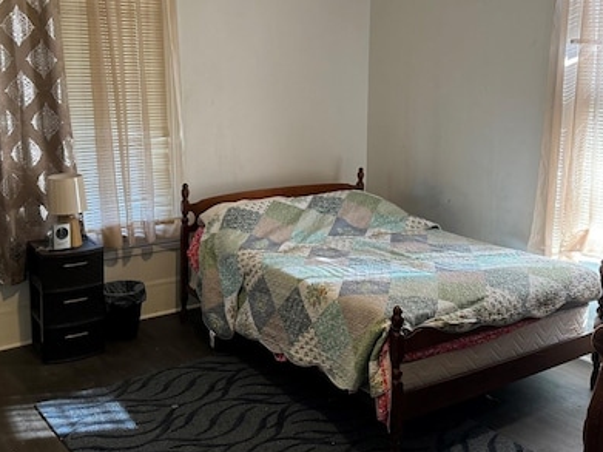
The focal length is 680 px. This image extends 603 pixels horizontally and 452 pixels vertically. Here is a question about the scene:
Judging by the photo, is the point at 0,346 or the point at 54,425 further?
the point at 0,346

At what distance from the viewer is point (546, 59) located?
3.69 m

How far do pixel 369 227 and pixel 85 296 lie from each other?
1.67 m

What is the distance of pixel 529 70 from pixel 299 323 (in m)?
1.98

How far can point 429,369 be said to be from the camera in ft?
9.03

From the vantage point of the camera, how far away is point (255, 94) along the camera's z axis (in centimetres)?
447

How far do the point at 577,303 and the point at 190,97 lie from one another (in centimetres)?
251

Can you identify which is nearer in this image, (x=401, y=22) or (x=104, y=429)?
(x=104, y=429)

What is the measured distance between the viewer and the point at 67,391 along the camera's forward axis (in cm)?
341

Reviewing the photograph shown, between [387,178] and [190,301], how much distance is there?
1639 millimetres

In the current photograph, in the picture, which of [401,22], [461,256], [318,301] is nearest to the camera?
[318,301]

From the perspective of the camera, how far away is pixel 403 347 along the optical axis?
8.58ft

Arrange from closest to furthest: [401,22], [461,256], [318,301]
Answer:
[318,301] → [461,256] → [401,22]

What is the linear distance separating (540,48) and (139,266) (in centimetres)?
269

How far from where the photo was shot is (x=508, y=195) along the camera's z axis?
402cm

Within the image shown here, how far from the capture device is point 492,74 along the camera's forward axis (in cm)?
402

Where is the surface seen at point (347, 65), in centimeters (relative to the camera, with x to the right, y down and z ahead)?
(33, -115, 484)

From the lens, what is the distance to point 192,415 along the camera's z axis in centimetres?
315

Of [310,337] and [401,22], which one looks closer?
[310,337]

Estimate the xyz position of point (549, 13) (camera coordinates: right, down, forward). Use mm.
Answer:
(1362, -1167, 3643)

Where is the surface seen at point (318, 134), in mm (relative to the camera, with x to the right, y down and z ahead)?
(122, -645, 4809)

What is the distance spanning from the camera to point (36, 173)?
3.68 m

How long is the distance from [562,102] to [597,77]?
221 millimetres
